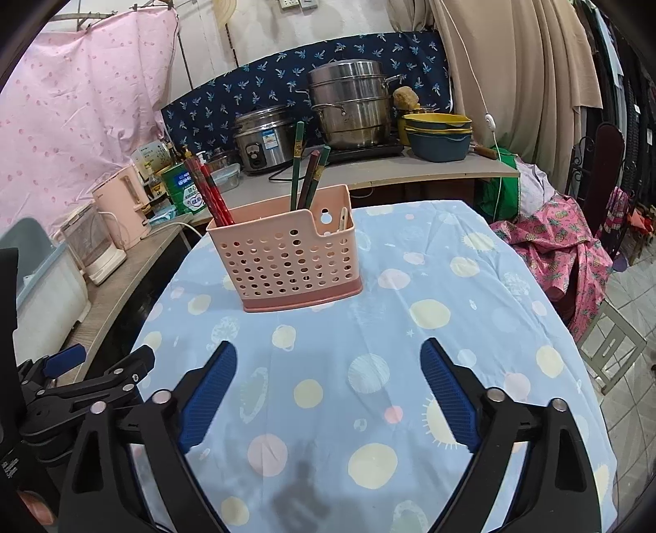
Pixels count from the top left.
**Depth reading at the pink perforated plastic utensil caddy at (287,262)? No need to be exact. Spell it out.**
Thirty-three centimetres.

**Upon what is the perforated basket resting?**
The perforated basket is resting on a table covered with a light blue patterned cloth.

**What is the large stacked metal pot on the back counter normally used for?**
It is normally used for cooking or steaming food.

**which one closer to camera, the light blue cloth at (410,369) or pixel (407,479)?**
Pixel (407,479).

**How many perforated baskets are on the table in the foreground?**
There is one perforated basket on the table.

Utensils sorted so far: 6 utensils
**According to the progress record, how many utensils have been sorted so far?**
6 utensils

